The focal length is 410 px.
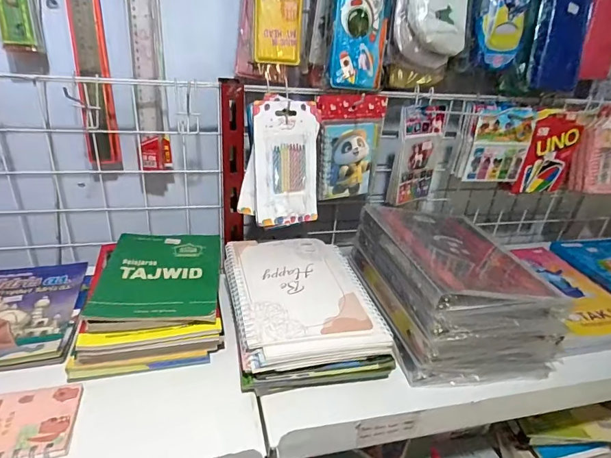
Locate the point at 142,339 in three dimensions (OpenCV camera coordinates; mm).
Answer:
(-174, 118, 437)

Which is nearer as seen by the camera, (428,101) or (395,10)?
(395,10)

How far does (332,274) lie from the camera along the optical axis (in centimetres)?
53.0

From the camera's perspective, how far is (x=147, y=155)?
58.8 cm

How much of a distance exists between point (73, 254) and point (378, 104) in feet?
1.81

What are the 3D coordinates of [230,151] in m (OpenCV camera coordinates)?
(-0.103, -0.106, 0.563)

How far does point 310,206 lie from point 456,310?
0.751 ft

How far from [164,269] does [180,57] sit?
306 millimetres

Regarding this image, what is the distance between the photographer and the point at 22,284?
1.814 ft

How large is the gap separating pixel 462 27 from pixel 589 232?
0.65 meters

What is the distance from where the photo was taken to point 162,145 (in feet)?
1.96

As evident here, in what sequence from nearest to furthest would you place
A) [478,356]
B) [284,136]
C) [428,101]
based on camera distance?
[478,356], [284,136], [428,101]

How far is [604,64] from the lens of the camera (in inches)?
27.35

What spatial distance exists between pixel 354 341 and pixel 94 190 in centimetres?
48.1

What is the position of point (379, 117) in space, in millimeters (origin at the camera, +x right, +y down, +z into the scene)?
(105, -158, 579)

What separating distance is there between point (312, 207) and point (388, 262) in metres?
0.13

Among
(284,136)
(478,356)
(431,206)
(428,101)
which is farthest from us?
(431,206)

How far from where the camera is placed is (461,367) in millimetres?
464

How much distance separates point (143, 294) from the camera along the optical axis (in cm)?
46.8

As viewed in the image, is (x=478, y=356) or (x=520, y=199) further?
(x=520, y=199)

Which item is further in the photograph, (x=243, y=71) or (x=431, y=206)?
(x=431, y=206)

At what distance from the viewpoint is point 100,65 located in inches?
21.46

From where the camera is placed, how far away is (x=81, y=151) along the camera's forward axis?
2.047ft
